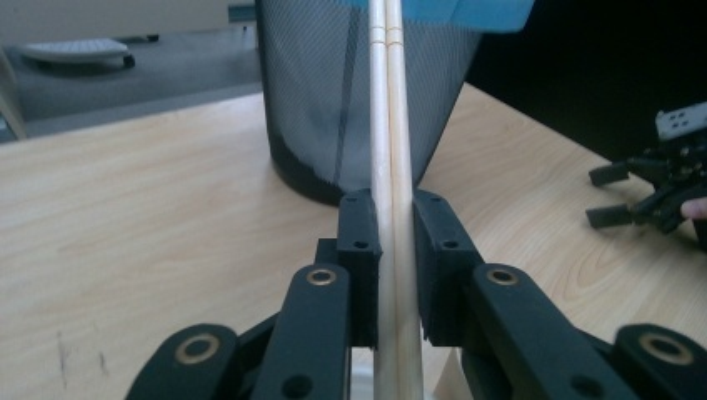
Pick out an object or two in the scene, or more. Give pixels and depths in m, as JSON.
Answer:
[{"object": "bin", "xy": [334, 92], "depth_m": 0.293}, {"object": "chopsticks", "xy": [387, 150], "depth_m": 0.118}]

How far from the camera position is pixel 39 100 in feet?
4.88

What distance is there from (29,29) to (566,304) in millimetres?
1599

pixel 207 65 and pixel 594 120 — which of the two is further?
pixel 207 65

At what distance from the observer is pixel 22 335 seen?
0.816 feet

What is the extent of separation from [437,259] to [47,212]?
38.9cm

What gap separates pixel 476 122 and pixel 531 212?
0.20 m

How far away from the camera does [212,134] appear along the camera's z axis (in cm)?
45.2

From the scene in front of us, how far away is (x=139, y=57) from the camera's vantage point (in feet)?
6.20

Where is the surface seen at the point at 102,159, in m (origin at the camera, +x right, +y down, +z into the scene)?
(-0.273, -0.045, 0.390)

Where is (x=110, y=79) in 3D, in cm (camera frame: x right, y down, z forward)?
(-114.8, -57.2, 169.4)

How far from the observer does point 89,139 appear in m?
0.41

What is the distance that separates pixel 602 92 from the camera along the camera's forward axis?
1.05 meters

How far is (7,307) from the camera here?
26.1 centimetres

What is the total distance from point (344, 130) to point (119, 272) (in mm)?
220

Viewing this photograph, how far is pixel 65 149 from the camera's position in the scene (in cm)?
39.3

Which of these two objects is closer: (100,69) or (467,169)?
(467,169)

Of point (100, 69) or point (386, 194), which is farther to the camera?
point (100, 69)
